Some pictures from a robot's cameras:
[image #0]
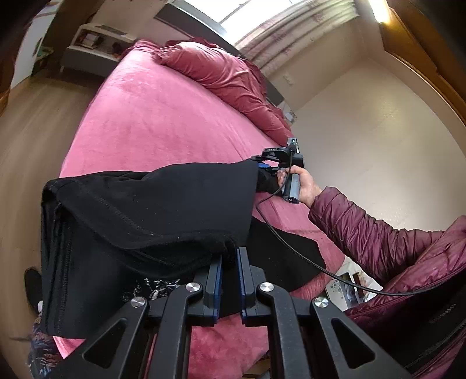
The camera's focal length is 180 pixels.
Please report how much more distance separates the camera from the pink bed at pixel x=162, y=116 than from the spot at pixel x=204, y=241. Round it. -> The additional distance from the camera to the pink bed at pixel x=162, y=116, beyond the spot at pixel x=204, y=241, is 30 cm.
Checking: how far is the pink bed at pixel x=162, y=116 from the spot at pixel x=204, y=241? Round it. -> A straight line from the pink bed at pixel x=162, y=116 to the spot at pixel x=204, y=241 would be 43 cm long.
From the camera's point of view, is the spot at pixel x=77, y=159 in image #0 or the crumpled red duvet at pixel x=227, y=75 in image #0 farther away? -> For the crumpled red duvet at pixel x=227, y=75 in image #0 versus the spot at pixel x=77, y=159 in image #0, the deeper object is the crumpled red duvet at pixel x=227, y=75 in image #0.
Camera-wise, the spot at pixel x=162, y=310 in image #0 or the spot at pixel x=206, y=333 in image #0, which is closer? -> Of the spot at pixel x=162, y=310 in image #0 and the spot at pixel x=206, y=333 in image #0, the camera is closer to the spot at pixel x=162, y=310 in image #0.
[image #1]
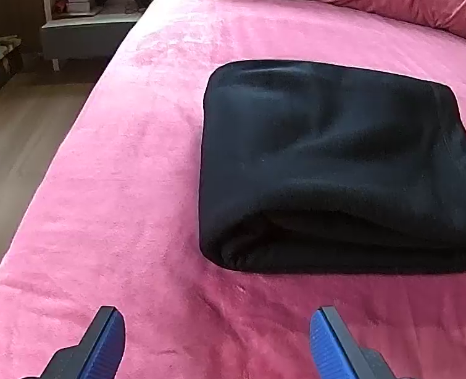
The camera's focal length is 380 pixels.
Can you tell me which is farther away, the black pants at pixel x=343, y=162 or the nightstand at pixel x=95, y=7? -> Between the black pants at pixel x=343, y=162 and the nightstand at pixel x=95, y=7, the object deeper in the scene is the nightstand.
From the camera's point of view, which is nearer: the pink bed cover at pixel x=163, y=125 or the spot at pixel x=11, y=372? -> In the depth comparison of the pink bed cover at pixel x=163, y=125 and the spot at pixel x=11, y=372, the closer one is the spot at pixel x=11, y=372.
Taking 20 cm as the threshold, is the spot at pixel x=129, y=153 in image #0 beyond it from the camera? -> Yes.
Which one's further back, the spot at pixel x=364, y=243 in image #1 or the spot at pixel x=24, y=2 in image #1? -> Between the spot at pixel x=364, y=243 in image #1 and the spot at pixel x=24, y=2 in image #1, the greater distance from the camera belongs to the spot at pixel x=24, y=2 in image #1.
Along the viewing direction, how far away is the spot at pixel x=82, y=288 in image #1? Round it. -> The image puts the spot at pixel x=82, y=288 in image #1 at a depth of 27 cm.
